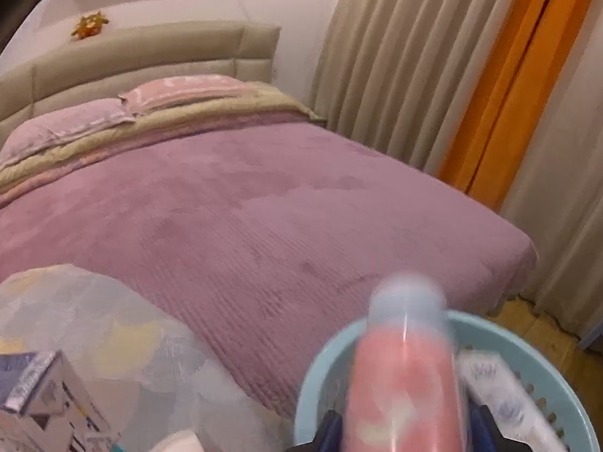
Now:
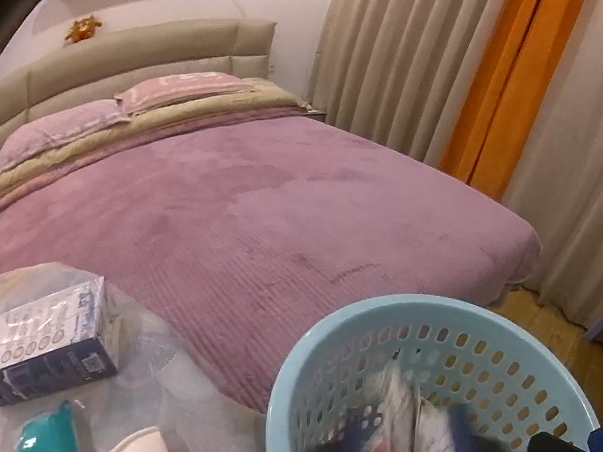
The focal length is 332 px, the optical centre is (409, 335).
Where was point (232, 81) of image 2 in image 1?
[236, 85]
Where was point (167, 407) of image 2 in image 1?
[199, 410]
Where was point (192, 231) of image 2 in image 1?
[199, 235]
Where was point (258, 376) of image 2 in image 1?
[268, 380]
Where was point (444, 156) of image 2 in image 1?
[444, 163]
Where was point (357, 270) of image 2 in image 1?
[362, 278]
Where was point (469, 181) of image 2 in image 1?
[469, 190]
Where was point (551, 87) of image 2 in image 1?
[552, 98]
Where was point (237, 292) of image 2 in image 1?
[245, 297]
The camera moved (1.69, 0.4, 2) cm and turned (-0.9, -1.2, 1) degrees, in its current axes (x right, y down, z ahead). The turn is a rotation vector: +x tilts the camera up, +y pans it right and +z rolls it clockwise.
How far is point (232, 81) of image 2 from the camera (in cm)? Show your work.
Match in image 1: (236, 85)
Lens distortion: too large to triangulate
Estimated depth ≈ 109.0 cm
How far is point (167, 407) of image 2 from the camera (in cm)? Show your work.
Match in image 1: (199, 410)
Lens distortion: too large to triangulate
Estimated depth ≈ 15.0 cm
